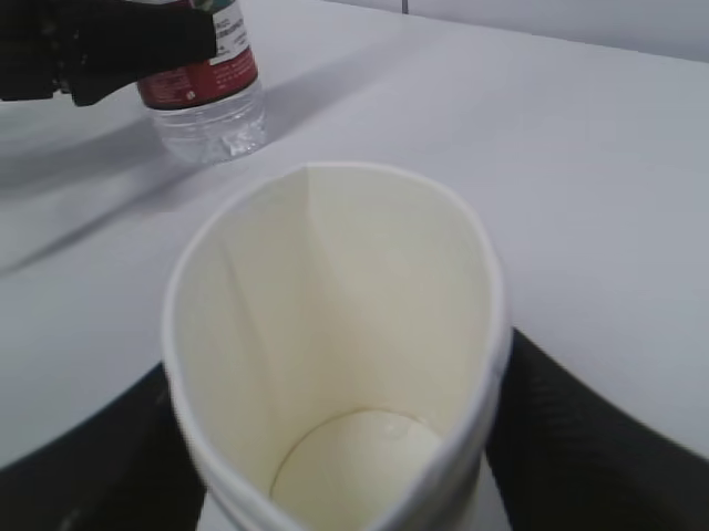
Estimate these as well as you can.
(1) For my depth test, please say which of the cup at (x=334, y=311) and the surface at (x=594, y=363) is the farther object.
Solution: The surface at (x=594, y=363)
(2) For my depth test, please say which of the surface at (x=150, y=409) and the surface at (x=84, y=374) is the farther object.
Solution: The surface at (x=84, y=374)
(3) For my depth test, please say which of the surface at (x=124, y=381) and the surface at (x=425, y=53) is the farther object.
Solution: The surface at (x=425, y=53)
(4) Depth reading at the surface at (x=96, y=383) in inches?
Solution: 8.3in
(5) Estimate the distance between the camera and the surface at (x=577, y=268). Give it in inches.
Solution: 8.7in
